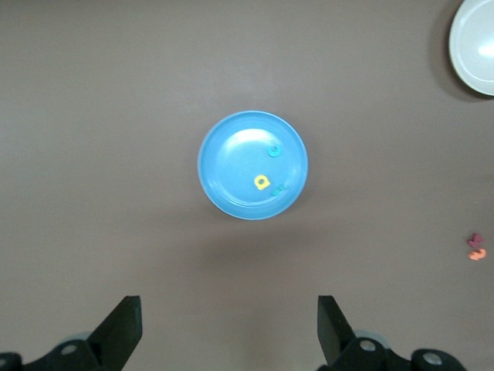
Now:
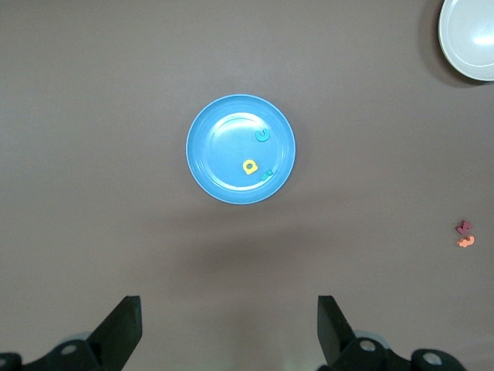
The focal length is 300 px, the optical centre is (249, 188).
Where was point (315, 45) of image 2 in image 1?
[326, 61]
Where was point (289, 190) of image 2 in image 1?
[300, 205]
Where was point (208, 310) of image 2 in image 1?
[219, 324]
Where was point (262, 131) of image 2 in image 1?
[274, 147]
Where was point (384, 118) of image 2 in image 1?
[394, 133]
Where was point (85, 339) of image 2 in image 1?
on the gripper
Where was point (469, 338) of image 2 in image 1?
[481, 350]
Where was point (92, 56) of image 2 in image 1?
[104, 73]
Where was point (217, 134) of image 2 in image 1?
[228, 150]
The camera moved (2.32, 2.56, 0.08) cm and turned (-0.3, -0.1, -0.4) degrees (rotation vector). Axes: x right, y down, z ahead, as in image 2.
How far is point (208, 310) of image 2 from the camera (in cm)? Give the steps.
Same point in image 1: (219, 324)
Lens distortion: small
Corrected for the turn = (219, 324) rotated by (0.3, 0.1, 0.4) degrees = (219, 322)
Shift in y = 322 - 310 = 12 px
Pixels from centre = 322 - 188 = 134 px
Depth = (focal length · move down - pixels from centre · move ahead) / shift = (300 · 2.56 - 134 · 0.08) / 12 = (768 - 10.72) / 12 = 757.28 / 12 = 63.1 cm
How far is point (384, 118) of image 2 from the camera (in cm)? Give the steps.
Same point in image 1: (394, 133)
Lens distortion: small
Corrected for the turn = (394, 133) rotated by (0.3, 0.1, 0.4) degrees = (395, 132)
Shift in y = 132 - 118 = 14 px
Pixels from centre = 132 - 188 = -56 px
Depth = (focal length · move down - pixels from centre · move ahead) / shift = (300 · 2.56 - (-56) · 0.08) / 14 = (768 - (-4.48)) / 14 = 772.48 / 14 = 55.2 cm
